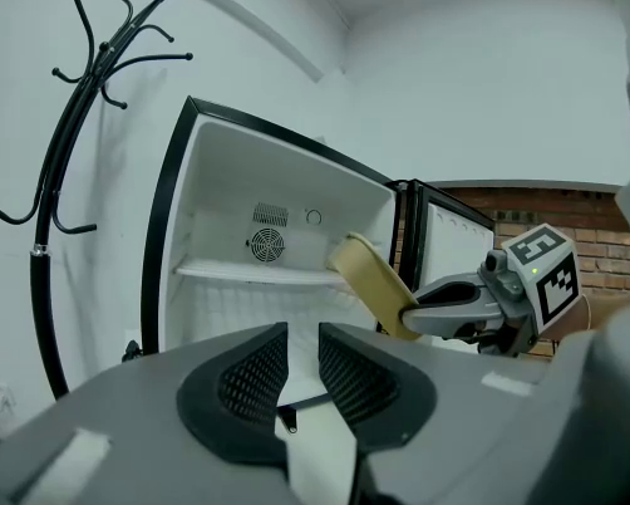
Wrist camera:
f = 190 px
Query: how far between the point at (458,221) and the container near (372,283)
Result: 37.1 centimetres.
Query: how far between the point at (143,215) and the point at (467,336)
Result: 75.5 centimetres.
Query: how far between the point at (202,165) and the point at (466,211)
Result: 59.8 centimetres.
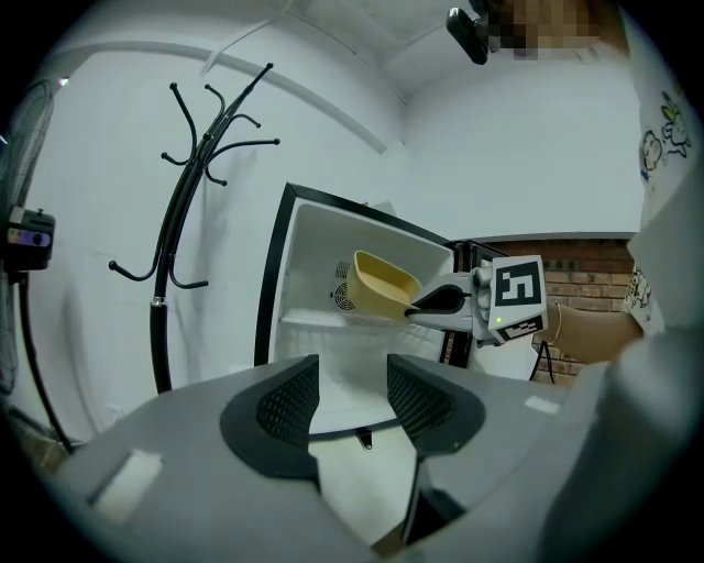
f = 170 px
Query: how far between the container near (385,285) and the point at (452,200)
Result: 81.0 centimetres.
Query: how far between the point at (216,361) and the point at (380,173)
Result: 130.7 centimetres.
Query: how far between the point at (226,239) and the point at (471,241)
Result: 78.8 centimetres.
